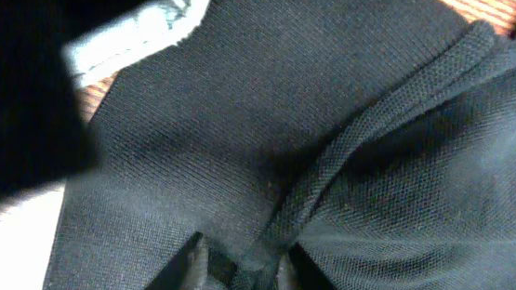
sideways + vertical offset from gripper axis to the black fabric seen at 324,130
2.5 cm right; 3.6 cm up.

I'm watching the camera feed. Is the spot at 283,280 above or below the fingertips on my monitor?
Below.

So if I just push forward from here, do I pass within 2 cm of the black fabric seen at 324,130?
No.

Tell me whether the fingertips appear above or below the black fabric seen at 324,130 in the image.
Below.

